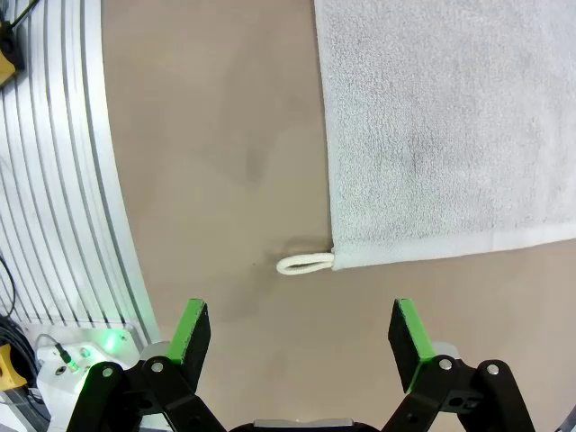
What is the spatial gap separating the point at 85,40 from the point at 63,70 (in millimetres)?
46

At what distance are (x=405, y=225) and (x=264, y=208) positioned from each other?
0.10 metres

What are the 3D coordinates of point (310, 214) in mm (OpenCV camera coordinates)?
(13, -6, 207)

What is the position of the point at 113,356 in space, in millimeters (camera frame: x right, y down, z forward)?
(-262, 198, 407)

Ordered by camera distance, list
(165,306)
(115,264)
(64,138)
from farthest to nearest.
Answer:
(115,264) > (64,138) > (165,306)

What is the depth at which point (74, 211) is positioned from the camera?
345mm

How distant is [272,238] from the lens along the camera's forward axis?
212 millimetres

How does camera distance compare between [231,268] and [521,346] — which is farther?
[521,346]

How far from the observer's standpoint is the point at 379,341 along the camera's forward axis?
245mm

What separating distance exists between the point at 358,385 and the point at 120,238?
31.0 cm

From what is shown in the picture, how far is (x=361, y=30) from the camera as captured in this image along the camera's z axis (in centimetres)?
16.7

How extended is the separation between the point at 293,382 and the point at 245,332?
0.07 metres

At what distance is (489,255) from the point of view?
220 millimetres

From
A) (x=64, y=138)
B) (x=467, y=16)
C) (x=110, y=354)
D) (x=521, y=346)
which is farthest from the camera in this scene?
(x=110, y=354)

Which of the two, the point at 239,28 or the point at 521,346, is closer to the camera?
the point at 239,28

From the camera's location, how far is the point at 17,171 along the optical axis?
322 mm

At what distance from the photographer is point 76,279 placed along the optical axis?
1.243 feet

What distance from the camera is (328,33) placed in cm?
16.8

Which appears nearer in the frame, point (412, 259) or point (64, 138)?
point (412, 259)

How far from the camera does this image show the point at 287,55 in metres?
0.17

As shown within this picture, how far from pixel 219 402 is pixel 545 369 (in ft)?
1.25

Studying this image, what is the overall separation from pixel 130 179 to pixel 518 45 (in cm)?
28.7

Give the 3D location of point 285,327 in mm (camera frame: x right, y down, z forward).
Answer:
(-3, 78, 237)
